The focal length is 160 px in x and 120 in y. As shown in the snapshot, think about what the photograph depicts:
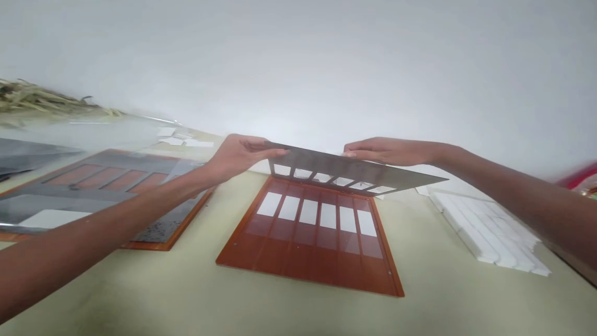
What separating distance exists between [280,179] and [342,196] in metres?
0.182

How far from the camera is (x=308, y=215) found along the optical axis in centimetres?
37.9

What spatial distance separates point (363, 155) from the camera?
23.6cm

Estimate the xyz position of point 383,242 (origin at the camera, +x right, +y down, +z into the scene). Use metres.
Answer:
(0.178, 0.206, 0.351)

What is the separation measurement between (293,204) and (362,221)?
0.169 m

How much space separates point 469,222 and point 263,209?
0.553 meters

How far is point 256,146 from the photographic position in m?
0.279

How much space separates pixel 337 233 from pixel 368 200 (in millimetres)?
162

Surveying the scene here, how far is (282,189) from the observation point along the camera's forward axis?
17.05 inches

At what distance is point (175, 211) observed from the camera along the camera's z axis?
1.101 ft

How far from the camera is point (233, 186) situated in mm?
435

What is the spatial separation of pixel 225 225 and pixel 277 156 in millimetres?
213

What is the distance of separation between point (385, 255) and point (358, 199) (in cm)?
17.0

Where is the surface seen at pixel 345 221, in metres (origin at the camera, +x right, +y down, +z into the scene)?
(0.108, 0.161, 0.383)

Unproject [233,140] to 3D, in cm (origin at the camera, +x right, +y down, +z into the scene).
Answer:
(-9.7, -5.5, 24.7)

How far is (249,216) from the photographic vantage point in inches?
13.83

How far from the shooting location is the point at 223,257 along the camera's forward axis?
0.919ft

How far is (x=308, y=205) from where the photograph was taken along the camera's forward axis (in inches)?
15.91
